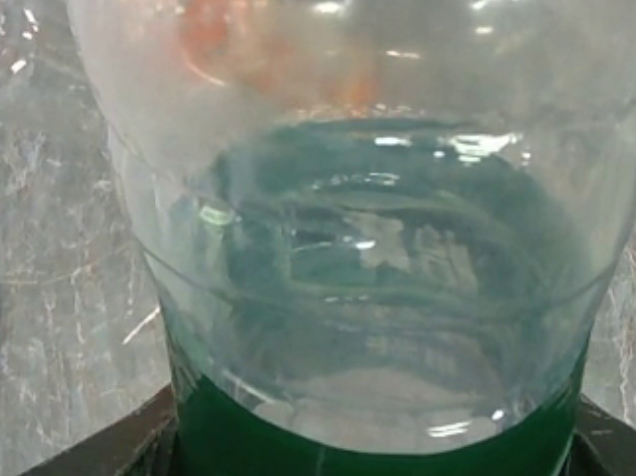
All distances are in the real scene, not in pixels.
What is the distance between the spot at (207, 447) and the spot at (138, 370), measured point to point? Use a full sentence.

The direct distance between the spot at (207, 447) and the spot at (138, 370) works out to 0.406 metres.

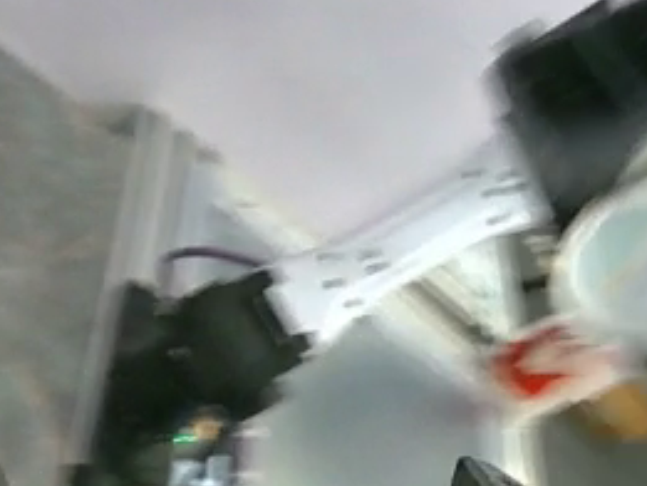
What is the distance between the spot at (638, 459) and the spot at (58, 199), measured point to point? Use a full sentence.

The direct distance between the spot at (638, 459) and the spot at (58, 199) works out to 3.048 metres.

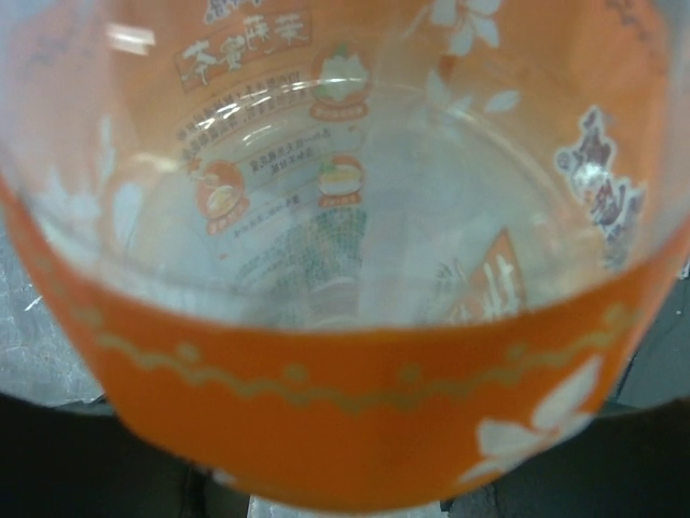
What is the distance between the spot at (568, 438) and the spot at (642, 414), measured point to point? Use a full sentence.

The direct distance between the spot at (568, 438) and the spot at (642, 414) works out to 0.007 metres.

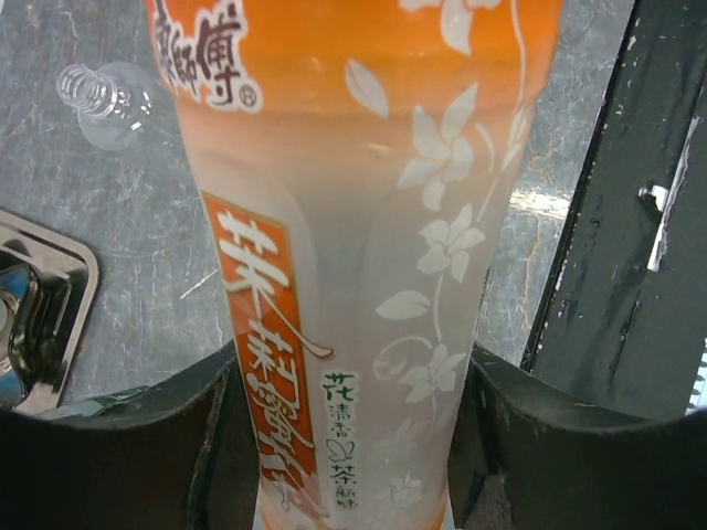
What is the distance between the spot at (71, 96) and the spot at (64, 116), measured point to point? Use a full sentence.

The direct distance between the spot at (71, 96) and the spot at (64, 116) works out to 0.272 metres.

